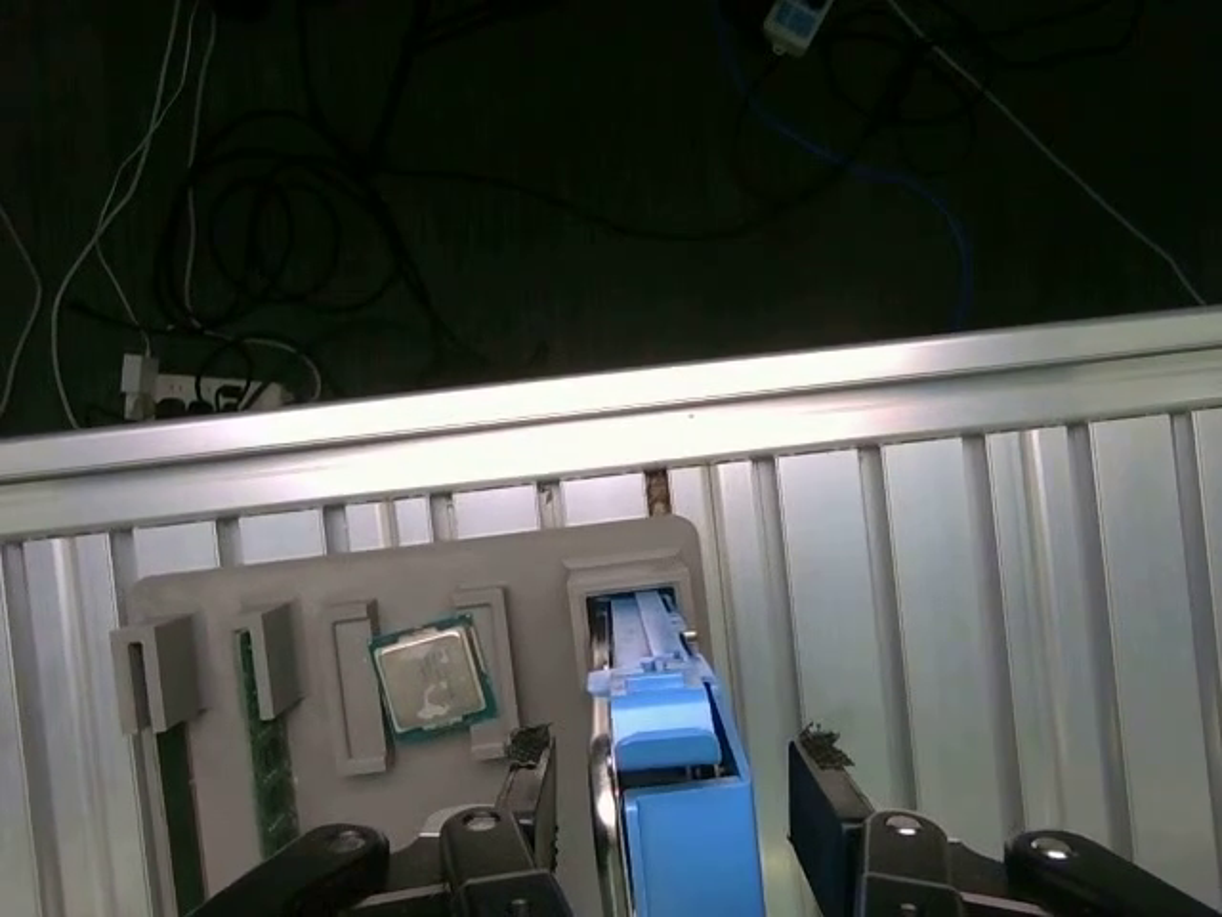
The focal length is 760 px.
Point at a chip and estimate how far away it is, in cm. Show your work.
Position in the image: (430, 677)
Edges: (381, 691), (484, 664)
Size in pixels = sqrt((484 - 381)**2 + (691 - 664)**2) = 106 px
Physical size ~ 3.7 cm
Distance = focal length * physical size / size in pixels = 760 * 3.7 / 106 = 26.5 cm
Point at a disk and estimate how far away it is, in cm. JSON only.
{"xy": [669, 841], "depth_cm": 12.0}
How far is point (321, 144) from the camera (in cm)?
107.1
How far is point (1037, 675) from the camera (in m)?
0.28
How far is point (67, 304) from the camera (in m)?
1.09
